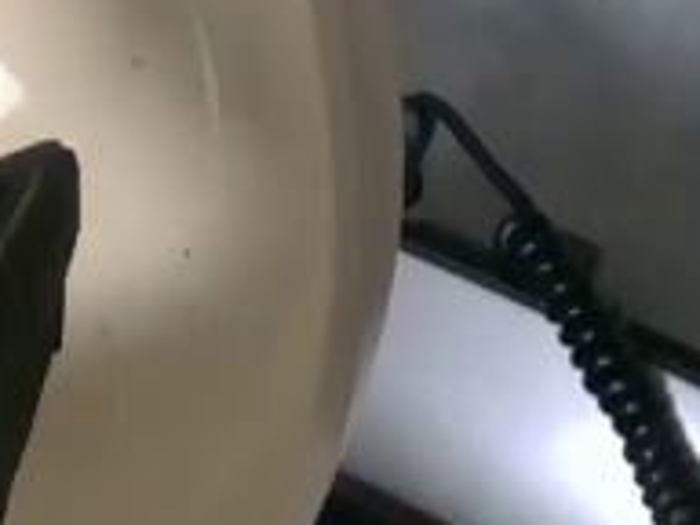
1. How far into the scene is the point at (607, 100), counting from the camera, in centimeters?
approx. 66.7 cm
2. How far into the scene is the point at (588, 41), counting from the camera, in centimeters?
approx. 66.7 cm
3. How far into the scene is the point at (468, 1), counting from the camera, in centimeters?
approx. 68.3 cm
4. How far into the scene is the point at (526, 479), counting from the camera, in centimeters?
approx. 46.1 cm
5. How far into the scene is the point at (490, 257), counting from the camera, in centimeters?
approx. 47.0 cm
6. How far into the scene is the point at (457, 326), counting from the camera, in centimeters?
approx. 46.1 cm
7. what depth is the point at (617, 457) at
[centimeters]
approx. 44.4 cm
